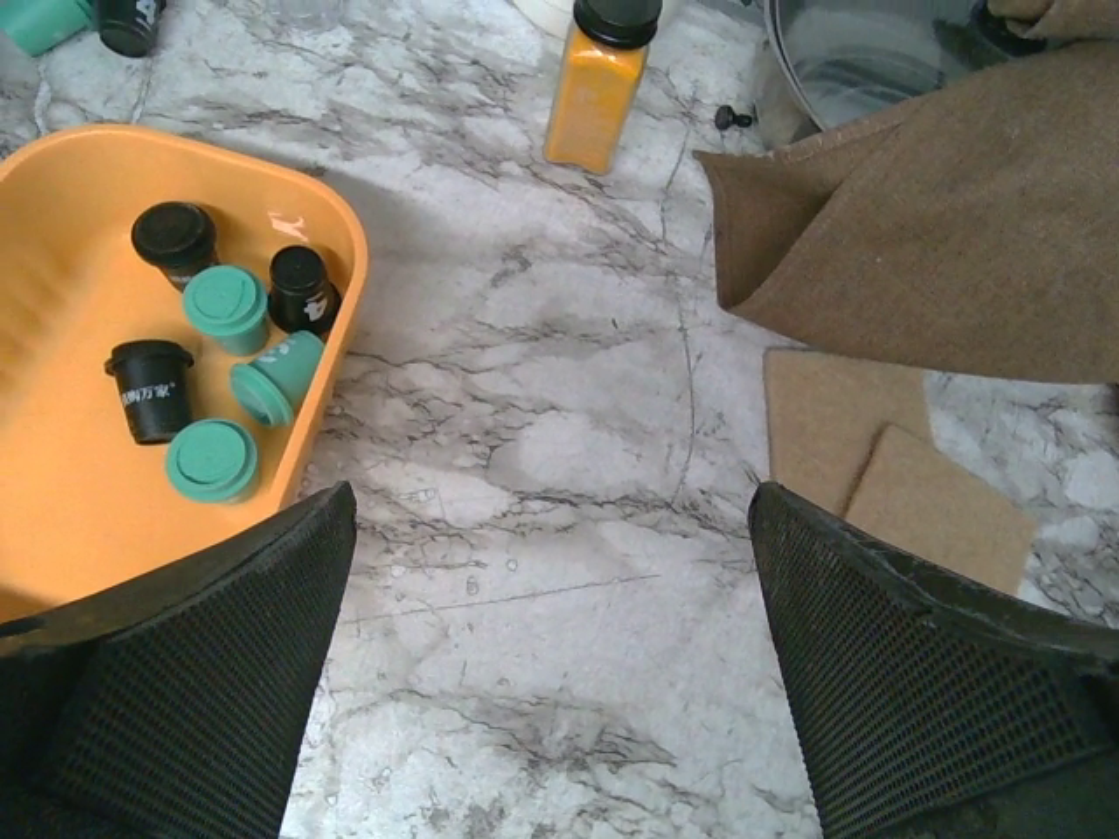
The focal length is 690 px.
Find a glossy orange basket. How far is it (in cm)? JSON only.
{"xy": [95, 516], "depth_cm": 30.9}
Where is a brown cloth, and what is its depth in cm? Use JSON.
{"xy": [938, 235], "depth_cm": 35.0}
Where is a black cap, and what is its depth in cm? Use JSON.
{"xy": [623, 25], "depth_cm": 32.8}
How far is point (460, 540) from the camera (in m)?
0.34
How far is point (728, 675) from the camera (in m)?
0.34
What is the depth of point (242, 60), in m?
0.41
